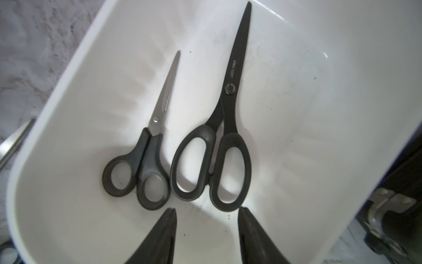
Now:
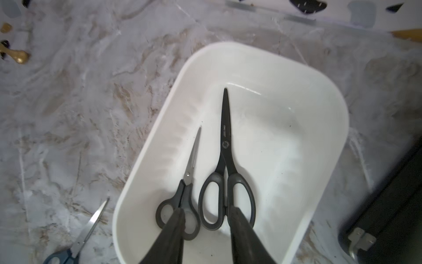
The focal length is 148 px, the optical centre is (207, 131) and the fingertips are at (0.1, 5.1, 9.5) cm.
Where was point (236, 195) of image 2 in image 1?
[228, 162]
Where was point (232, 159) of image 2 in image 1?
[234, 112]
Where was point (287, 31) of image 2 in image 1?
out of view
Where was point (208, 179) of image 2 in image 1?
[193, 134]
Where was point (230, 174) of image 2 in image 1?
[226, 133]
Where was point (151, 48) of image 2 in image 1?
out of view
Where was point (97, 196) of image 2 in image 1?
[13, 113]
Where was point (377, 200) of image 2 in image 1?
[408, 160]
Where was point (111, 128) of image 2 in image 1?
[41, 3]
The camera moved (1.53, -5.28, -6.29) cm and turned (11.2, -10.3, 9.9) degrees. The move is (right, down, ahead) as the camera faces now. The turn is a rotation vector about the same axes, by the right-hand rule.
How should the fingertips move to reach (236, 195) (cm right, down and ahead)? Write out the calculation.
Same point in image 1: (228, 162)
Lens distortion: small, but non-square pixels can throw off triangulation
Depth ~ 19.5 cm
Right of the camera ~ 3.8 cm
Down from the camera ~ 7.9 cm
Offset = (right, down, depth) - fingertips = (3.8, 7.9, 19.5) - (0.1, 5.1, 9.5) = (3.7, 2.8, 10.0) cm
Between the fingers? no
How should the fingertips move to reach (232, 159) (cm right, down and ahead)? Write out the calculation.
Same point in image 1: (234, 112)
Lens distortion: small
Corrected for the turn = (234, 112) rotated by (-11.2, 10.3, -9.9) degrees = (261, 134)
Parallax in x = 261 - 232 = 29 px
Pixels from centre = 261 - 207 = 54 px
Depth = (focal length * move right - pixels from centre * move ahead) / parallax = (148 * 1.53 - 54 * (-6.29)) / 29 = (226.44 - (-339.66)) / 29 = 566.1 / 29 = 19.5 cm
Right of the camera ~ 3.2 cm
Down from the camera ~ 3.4 cm
Offset = (right, down, depth) - fingertips = (3.2, 3.4, 19.5) - (0.1, 5.1, 9.5) = (3.1, -1.7, 10.0) cm
Between the fingers? no
